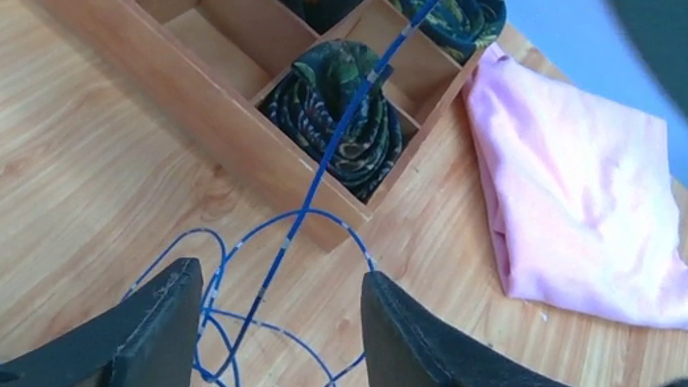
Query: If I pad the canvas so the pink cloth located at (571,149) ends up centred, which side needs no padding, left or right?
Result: left
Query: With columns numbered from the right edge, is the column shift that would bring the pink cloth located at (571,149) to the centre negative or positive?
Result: positive
